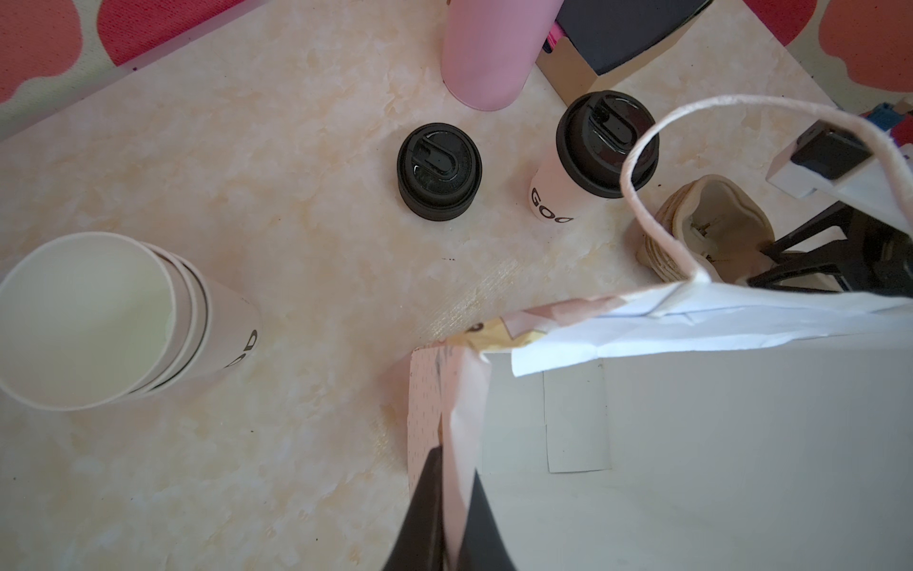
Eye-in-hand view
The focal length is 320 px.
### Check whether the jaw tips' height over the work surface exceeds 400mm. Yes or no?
No

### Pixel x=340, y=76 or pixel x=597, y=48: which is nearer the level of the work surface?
pixel x=340, y=76

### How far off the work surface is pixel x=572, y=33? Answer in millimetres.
46

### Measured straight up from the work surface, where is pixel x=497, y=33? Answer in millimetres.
95

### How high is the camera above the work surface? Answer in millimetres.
336

